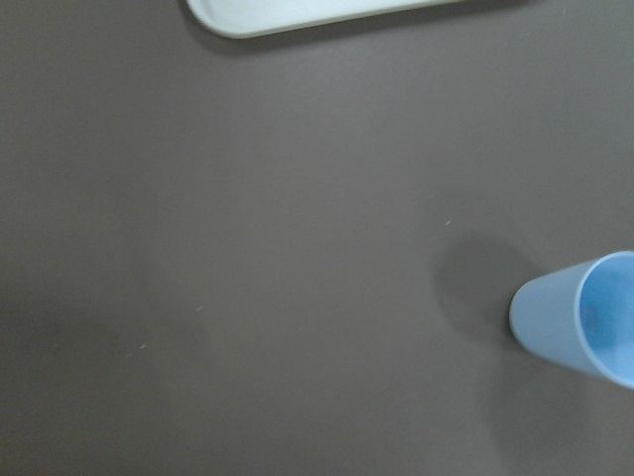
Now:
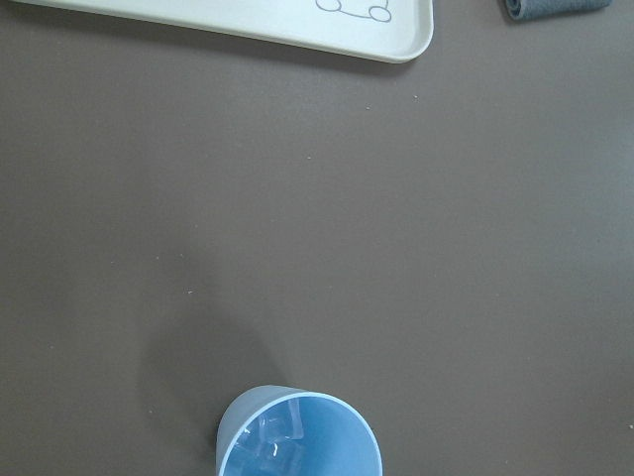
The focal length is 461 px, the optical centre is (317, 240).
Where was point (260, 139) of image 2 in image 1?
[456, 84]
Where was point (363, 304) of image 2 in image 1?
[583, 195]
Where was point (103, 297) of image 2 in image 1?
[390, 242]
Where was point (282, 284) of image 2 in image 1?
[515, 196]
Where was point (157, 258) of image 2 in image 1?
[416, 202]
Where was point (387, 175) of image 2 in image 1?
[565, 80]
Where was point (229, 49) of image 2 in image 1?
[407, 19]
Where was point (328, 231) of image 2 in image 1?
[535, 143]
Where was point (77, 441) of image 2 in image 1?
[412, 354]
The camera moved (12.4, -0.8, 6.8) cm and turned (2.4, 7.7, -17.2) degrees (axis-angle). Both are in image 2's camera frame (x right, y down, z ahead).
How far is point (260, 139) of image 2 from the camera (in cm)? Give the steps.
In image 1: (456, 84)
Lens distortion: small
Corrected for the turn = (456, 84) rotated by (-2.4, -7.7, 17.2) degrees = (425, 147)
Disparity in x = 425 - 260 = 165 px
Pixels from centre = 425 - 317 = 108 px
Depth = (focal length * move right - pixels from centre * move ahead) / disparity = (461 * 12.4 - 108 * 6.8) / 165 = (5716.4 - 734.4) / 165 = 4982 / 165 = 30.2 cm
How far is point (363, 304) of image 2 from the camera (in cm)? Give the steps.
In image 1: (583, 195)
Lens distortion: small
Corrected for the turn = (583, 195) rotated by (-2.4, -7.7, 17.2) degrees = (505, 283)
Disparity in x = 505 - 363 = 142 px
Pixels from centre = 505 - 317 = 188 px
Depth = (focal length * move right - pixels from centre * move ahead) / disparity = (461 * 12.4 - 188 * 6.8) / 142 = (5716.4 - 1278.4) / 142 = 4438 / 142 = 31.3 cm
